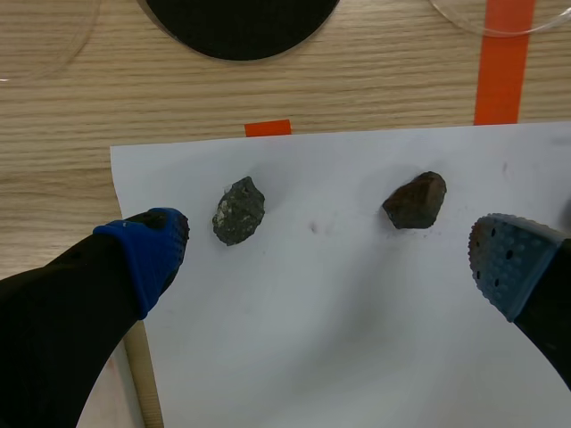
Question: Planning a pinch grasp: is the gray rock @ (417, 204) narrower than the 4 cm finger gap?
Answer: yes

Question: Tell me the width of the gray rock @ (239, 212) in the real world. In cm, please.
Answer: 1.9 cm

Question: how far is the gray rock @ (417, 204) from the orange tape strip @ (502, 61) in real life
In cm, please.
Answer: 7.1 cm

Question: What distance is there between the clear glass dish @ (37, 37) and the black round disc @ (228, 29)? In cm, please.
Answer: 7.7 cm

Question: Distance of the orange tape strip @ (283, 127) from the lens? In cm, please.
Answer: 15.3 cm

